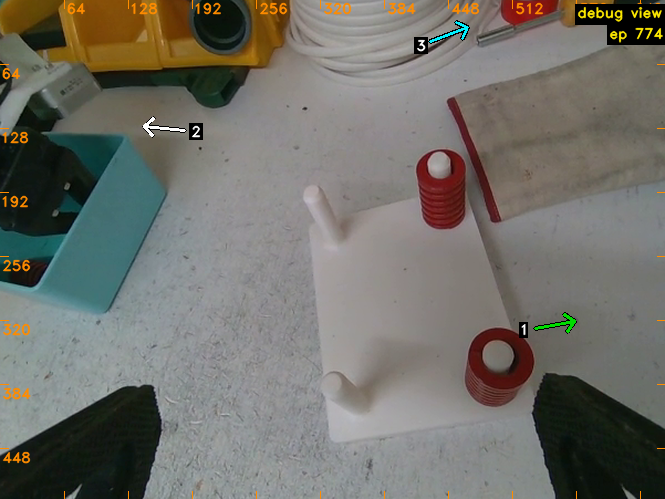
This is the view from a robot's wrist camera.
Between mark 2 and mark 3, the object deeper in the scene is mark 2.
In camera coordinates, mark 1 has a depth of 10 in.
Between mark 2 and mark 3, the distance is 14 in.
